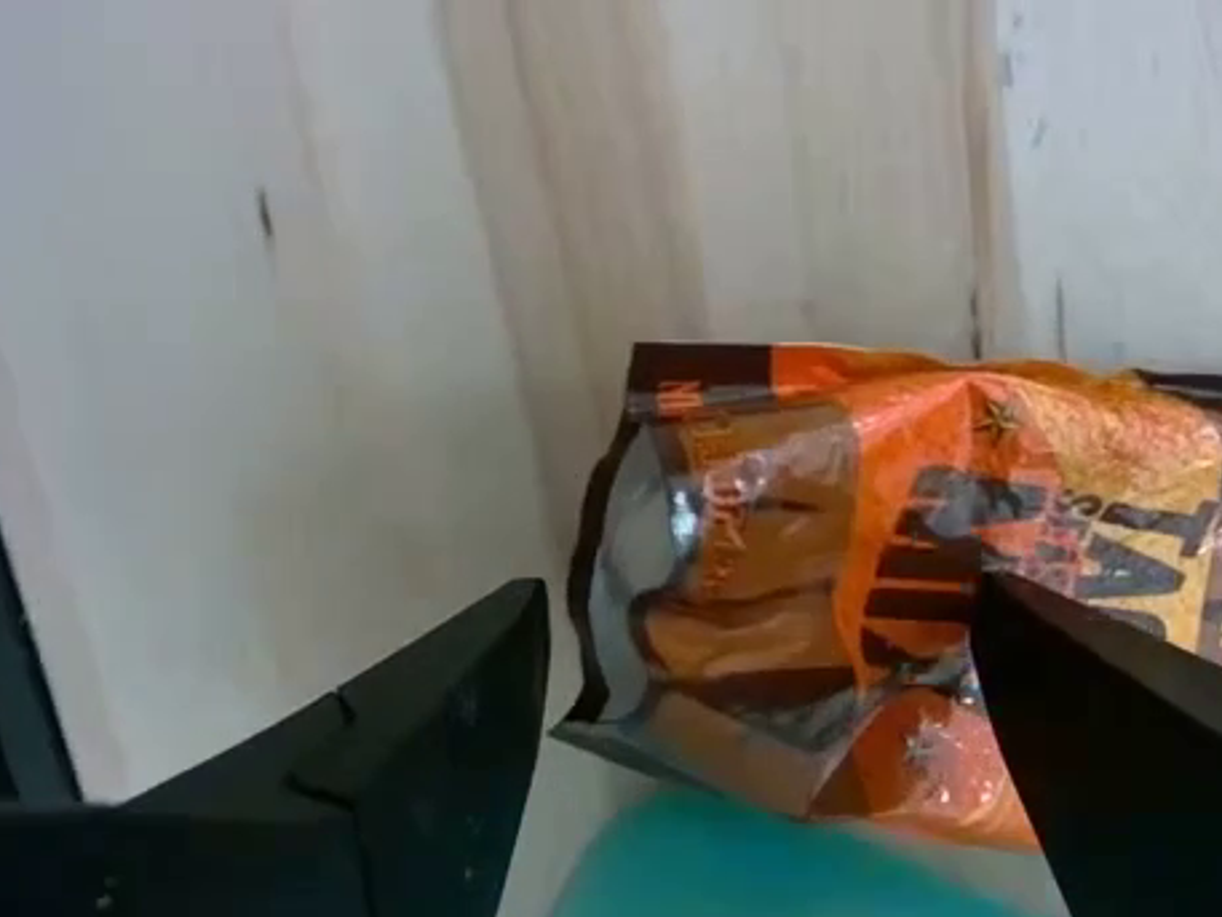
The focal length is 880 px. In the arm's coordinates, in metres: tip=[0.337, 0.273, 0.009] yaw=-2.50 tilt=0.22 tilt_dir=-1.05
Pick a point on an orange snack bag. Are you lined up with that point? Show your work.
Orange snack bag: at (963, 576)
Where the gripper would land: (782, 624)
Gap right in the image ≈ 0.024 m
Gap up in the image ≈ 0.006 m
Image right, in the arm's axes = (cos(yaw), sin(yaw)) = (cos(-2.50), sin(-2.50)) = (-0.801, -0.598)
Image up, in the arm's axes = (-sin(yaw), cos(yaw)) = (0.598, -0.801)
Move = gap right × image right + gap up × image up = 0.024 × (-0.801, -0.598) + 0.006 × (0.598, -0.801) = (-0.016, -0.019) m
Goal = tip + move = (0.337, 0.273) + (-0.016, -0.019) = (0.321, 0.254) m
Length of the move = √((-0.016)² + (-0.019)²) = 0.025 m
Lined up (within 0.02 m)? 0.025 ≥ 0.02, so no
